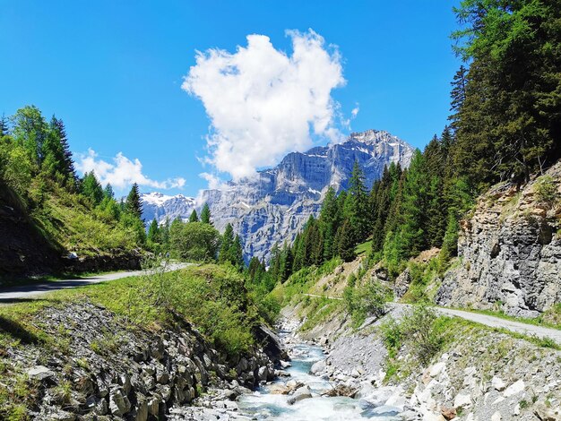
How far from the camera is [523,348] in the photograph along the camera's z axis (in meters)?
15.0

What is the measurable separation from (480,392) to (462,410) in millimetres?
1048

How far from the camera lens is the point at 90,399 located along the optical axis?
10.9 m

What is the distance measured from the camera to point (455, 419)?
15.0 metres

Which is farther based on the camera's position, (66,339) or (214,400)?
(214,400)

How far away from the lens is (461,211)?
129 ft

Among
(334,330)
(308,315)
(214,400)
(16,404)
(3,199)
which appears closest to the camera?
(16,404)

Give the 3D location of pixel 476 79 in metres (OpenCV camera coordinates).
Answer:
(20.50, -13.75, 38.44)

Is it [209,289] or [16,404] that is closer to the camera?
[16,404]

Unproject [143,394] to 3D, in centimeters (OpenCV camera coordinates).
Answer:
(-517, 696, 1388)

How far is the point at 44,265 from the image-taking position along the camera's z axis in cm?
2919

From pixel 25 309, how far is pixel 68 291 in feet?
21.0

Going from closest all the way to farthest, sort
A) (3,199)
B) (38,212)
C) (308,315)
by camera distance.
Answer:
1. (3,199)
2. (38,212)
3. (308,315)

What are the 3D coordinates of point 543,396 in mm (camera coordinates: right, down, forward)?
(8737, 6177, 12195)

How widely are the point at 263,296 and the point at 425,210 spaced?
29.8 meters

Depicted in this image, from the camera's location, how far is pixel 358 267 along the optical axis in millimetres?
76875

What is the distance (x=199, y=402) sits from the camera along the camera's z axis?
17.6 meters

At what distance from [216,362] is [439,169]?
57856 millimetres

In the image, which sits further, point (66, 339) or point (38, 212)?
point (38, 212)

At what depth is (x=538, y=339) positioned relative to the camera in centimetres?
1523

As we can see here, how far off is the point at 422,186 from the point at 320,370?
41.0 metres

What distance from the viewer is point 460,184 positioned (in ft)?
139

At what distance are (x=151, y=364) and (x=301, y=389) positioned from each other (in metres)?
11.0
